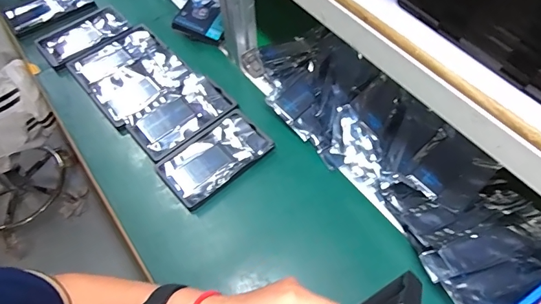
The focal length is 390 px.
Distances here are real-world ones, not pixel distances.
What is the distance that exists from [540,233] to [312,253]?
27.4cm

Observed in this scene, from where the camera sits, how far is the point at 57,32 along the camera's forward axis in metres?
0.73

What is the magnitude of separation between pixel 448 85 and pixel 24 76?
0.93 metres

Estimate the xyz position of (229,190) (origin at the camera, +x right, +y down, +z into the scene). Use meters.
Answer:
(-0.061, 0.057, 0.573)

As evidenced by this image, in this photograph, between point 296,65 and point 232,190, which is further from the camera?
point 296,65

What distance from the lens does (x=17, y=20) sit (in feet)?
2.52

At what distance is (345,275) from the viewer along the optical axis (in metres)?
0.50

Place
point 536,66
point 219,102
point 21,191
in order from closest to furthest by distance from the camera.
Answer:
point 536,66 → point 219,102 → point 21,191

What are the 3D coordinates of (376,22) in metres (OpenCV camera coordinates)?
(0.113, -0.139, 0.415)

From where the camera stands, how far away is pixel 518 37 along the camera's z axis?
1.096 feet

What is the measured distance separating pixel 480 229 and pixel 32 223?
1324 millimetres

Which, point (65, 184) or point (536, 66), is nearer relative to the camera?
point (536, 66)

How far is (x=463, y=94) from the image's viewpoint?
37.2 centimetres

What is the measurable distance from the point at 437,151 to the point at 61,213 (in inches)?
47.78

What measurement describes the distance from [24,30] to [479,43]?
2.528ft

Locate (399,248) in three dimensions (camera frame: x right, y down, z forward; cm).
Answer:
(16.8, 12.6, 50.5)

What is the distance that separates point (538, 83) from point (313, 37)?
431 mm

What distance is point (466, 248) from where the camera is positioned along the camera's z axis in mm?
464

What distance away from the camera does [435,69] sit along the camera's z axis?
381 mm

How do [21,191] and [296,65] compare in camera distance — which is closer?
[296,65]

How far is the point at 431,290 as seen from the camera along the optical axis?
1.564 feet

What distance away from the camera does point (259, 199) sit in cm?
56.3

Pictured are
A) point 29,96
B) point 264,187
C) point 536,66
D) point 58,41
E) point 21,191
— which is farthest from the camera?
point 21,191
